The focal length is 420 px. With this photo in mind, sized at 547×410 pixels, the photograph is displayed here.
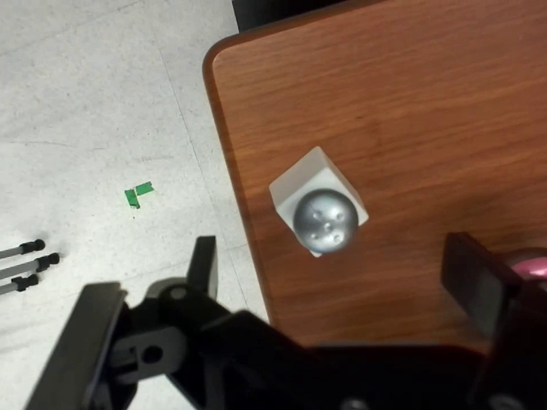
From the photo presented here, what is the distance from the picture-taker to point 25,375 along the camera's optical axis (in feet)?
3.516

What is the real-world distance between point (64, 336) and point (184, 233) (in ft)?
2.981

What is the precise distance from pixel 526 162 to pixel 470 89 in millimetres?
49

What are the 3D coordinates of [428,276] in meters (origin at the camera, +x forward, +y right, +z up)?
(0.240, 0.087, -0.040)

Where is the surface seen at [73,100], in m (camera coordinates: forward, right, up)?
(0.922, -0.450, 0.235)

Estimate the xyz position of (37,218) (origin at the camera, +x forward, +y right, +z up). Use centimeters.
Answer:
(98.1, -56.6, -3.4)

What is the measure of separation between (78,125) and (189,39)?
12.52 inches

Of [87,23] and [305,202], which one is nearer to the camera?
[305,202]

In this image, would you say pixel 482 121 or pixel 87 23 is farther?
pixel 87 23

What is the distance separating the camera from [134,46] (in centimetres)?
89.7

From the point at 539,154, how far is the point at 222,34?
2.585 feet

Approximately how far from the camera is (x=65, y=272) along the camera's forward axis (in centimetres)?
100.8

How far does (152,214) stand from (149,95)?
0.271 meters

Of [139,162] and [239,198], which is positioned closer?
[239,198]

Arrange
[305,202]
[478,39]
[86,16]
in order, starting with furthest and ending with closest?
[86,16] > [478,39] > [305,202]

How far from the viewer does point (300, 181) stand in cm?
18.2

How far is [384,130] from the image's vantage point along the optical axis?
0.223 meters

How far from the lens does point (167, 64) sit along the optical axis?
2.966 ft

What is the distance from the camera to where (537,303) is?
11.4 cm

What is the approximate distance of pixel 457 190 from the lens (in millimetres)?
229

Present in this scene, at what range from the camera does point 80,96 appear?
920 millimetres

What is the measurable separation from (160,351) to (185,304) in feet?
0.063

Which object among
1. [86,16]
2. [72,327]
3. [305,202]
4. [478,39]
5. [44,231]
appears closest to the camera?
[72,327]
